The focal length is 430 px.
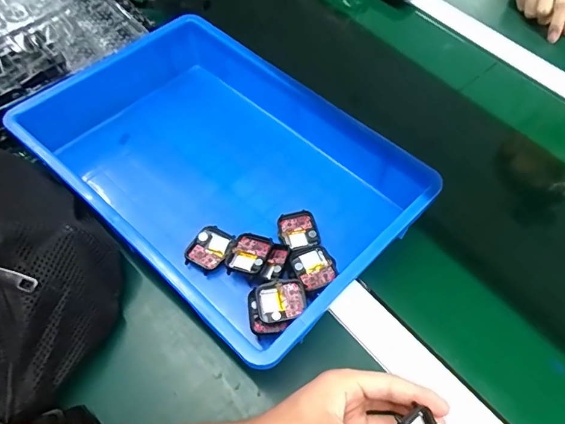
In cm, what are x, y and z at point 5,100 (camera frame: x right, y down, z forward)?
(-27.1, -10.8, 45.7)

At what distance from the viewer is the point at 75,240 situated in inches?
14.13

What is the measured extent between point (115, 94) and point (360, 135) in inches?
10.89

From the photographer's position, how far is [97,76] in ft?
1.58

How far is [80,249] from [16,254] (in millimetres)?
48

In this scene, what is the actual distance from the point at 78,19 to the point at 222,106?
19.4cm

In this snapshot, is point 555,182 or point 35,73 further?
point 555,182

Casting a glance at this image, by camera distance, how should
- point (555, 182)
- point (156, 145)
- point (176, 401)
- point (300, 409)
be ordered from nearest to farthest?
point (300, 409) → point (176, 401) → point (156, 145) → point (555, 182)

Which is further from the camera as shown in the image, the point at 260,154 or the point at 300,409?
the point at 260,154

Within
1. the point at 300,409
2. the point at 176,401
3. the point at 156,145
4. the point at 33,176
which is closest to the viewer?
the point at 300,409

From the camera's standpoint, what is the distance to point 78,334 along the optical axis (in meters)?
0.35

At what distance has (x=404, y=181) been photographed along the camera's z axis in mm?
431

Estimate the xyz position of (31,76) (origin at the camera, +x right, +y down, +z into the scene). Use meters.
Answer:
(-0.253, -0.135, 0.473)

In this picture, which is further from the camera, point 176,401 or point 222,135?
point 222,135

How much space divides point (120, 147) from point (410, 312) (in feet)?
1.44

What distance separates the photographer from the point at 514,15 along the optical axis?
2.260 feet

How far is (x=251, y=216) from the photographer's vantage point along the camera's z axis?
44.7cm

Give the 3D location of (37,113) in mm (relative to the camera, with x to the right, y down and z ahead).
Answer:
(-244, -96, 463)

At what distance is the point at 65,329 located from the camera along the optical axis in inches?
13.51

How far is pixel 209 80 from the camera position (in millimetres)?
572

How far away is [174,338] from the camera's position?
1.266 ft

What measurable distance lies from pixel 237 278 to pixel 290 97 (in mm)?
205

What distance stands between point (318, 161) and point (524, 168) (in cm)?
80.6
